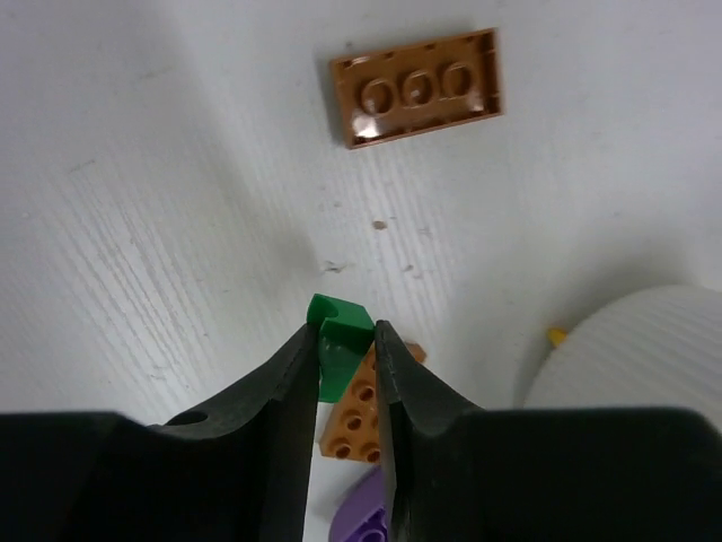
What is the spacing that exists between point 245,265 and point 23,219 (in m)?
0.080

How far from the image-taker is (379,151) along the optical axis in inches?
7.11

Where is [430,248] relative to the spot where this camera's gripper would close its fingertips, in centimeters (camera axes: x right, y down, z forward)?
(3.5, -3.1, 5.1)

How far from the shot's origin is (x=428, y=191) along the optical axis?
0.191 metres

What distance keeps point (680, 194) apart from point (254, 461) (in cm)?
24.6

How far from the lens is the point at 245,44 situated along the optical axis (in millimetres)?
157

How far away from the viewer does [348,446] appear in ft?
0.686

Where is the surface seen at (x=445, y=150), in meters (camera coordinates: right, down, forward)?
(0.034, -0.052, 0.187)

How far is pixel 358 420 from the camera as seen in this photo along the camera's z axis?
0.688 ft

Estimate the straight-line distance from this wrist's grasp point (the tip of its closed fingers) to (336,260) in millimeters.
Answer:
50

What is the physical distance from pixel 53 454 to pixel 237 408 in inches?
1.90

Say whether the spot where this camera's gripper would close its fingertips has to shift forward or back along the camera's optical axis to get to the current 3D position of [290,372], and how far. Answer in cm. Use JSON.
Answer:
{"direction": "back", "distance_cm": 4.9}

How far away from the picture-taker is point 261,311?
7.53 inches

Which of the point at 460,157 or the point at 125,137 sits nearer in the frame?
the point at 125,137

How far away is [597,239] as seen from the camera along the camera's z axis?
0.220 metres

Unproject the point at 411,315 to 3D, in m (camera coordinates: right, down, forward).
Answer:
(0.022, 0.019, 0.209)

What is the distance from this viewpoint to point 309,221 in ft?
0.602

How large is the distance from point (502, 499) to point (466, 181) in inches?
6.93

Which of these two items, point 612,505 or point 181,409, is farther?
point 181,409

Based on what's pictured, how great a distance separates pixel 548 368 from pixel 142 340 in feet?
0.599

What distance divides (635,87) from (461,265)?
0.111m

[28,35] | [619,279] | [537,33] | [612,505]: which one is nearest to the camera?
[612,505]

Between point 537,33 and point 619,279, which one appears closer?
point 537,33

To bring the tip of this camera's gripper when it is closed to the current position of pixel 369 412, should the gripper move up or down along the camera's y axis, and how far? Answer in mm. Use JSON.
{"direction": "down", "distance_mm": 46}

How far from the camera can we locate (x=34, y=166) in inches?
6.07

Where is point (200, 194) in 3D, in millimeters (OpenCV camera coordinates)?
(-62, -30, 170)

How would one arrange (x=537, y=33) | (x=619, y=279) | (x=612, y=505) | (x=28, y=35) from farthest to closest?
(x=619, y=279), (x=537, y=33), (x=28, y=35), (x=612, y=505)
